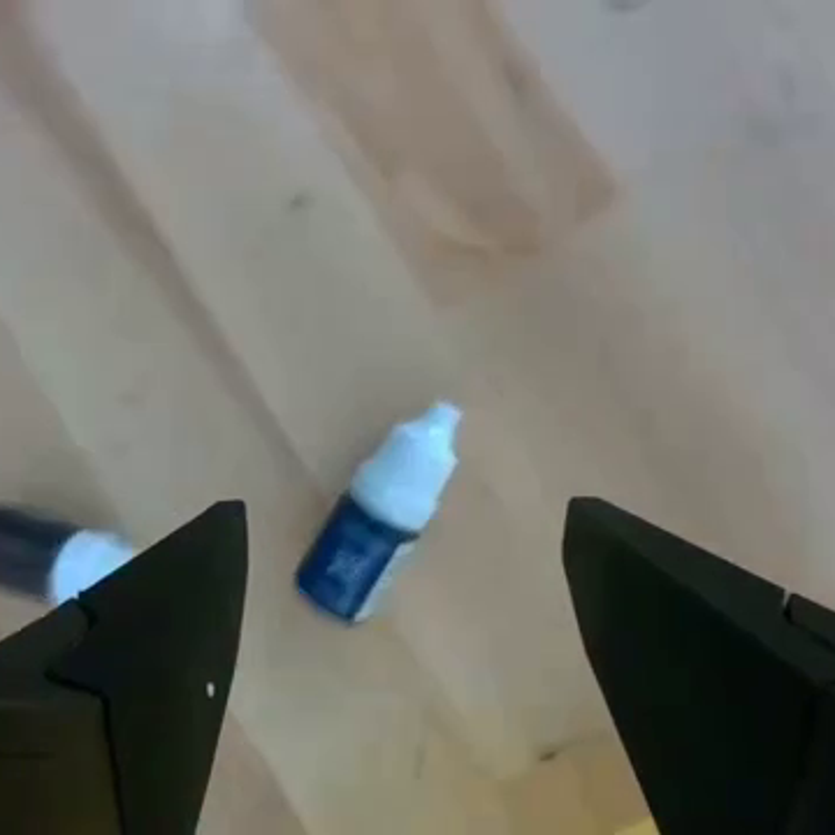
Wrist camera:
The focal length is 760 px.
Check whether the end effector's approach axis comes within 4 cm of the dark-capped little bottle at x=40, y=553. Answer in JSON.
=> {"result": false}
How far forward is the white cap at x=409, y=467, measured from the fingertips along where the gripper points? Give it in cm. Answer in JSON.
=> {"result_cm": 4.0}
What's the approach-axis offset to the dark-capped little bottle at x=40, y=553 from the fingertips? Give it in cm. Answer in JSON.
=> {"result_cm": 5.2}
